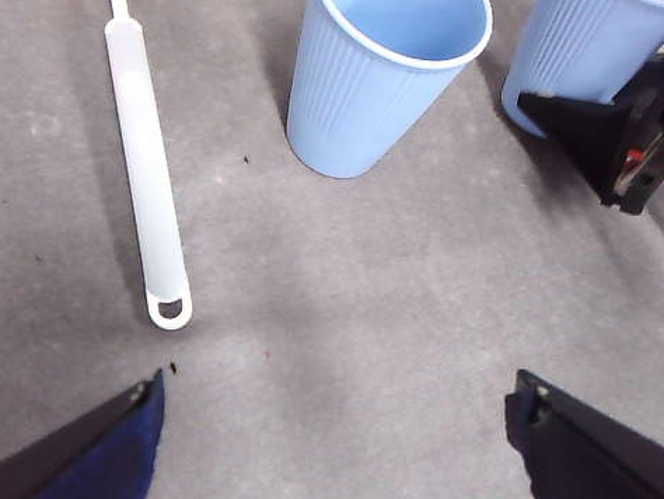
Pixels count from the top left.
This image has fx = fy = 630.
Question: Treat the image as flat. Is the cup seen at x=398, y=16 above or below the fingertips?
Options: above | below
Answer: above

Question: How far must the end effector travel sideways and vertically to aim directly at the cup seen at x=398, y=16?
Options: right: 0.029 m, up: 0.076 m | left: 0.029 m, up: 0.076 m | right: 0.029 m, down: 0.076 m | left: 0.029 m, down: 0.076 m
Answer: right: 0.029 m, up: 0.076 m

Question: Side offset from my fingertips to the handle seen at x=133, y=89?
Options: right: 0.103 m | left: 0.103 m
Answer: left: 0.103 m

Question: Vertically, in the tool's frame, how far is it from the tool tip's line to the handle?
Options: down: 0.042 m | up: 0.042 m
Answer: up: 0.042 m

